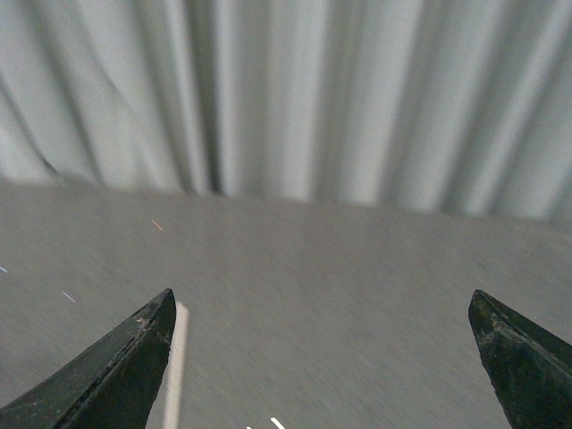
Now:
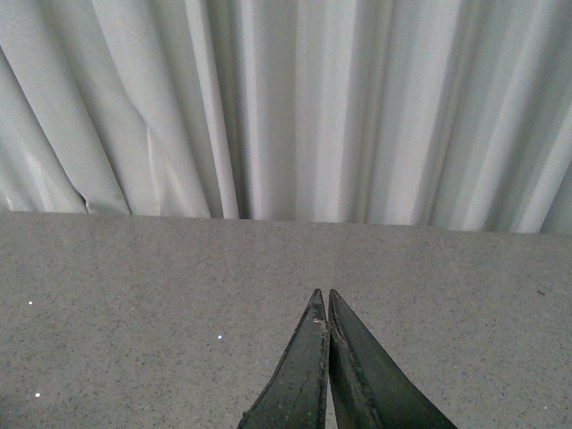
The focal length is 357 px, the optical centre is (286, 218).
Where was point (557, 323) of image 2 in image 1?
[494, 292]
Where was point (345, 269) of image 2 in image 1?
[309, 241]
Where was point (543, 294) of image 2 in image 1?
[484, 267]
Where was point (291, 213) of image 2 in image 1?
[261, 190]
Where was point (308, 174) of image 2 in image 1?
[278, 152]
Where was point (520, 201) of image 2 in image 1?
[472, 186]
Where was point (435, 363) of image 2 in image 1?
[386, 323]
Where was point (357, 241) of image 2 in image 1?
[322, 217]
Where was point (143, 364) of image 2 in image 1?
[112, 321]
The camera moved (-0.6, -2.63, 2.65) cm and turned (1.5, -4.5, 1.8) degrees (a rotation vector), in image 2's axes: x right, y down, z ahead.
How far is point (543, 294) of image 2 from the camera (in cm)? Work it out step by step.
Same point in image 1: (484, 267)
Lens distortion: small
Corrected for the turn = (484, 267) rotated by (-1.5, 4.5, -1.8) degrees = (525, 272)
Shift in y = 272 - 294 = -22 px
Pixels from centre = 272 - 218 = 54 px
Depth = (focal length * move down - pixels from centre * move ahead) / shift = (357 * (-2.63) - 54 * 2.65) / (-22) = (-938.91 - 143.1) / (-22) = -1082.01 / (-22) = 49.2 cm
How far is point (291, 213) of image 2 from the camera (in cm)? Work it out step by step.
Same point in image 1: (261, 190)
Lens distortion: small
Corrected for the turn = (261, 190) rotated by (-1.5, 4.5, -1.8) degrees = (288, 200)
Shift in y = 200 - 213 = -13 px
Pixels from centre = 200 - 218 = -18 px
Depth = (focal length * move down - pixels from centre * move ahead) / shift = (357 * (-2.63) - (-18) * 2.65) / (-13) = (-938.91 - (-47.7)) / (-13) = -891.21 / (-13) = 68.6 cm
